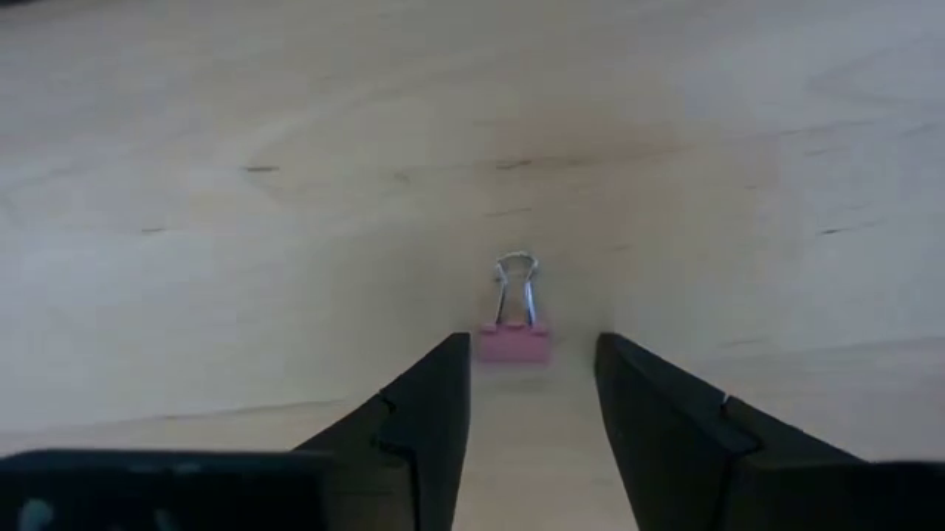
end effector line-up move for the small pink binder clip located at (514, 338) (millimetres; positive means left and up) ... [2, 5]
measured depth of the small pink binder clip located at (514, 338) (millimetres) ... 106
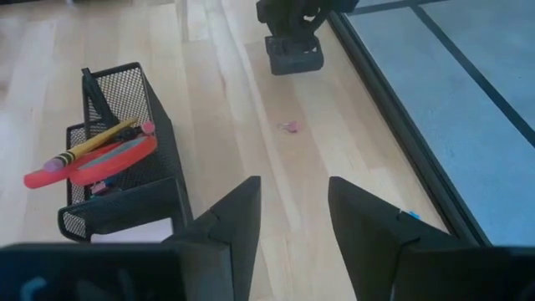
measured depth of the pencil located at (94, 143) (millimetres) ... 185
